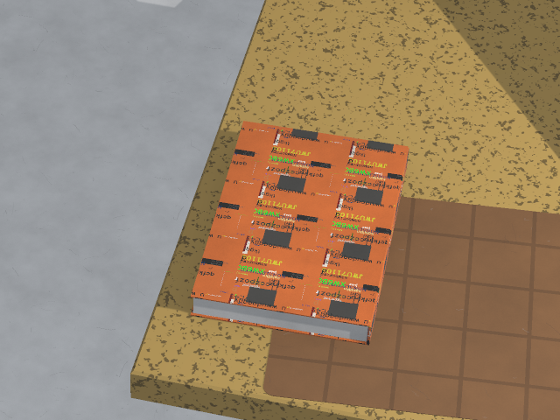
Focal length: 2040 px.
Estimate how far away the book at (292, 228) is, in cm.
148.4
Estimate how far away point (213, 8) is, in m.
2.70
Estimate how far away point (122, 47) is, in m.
2.64
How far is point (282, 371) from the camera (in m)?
1.40
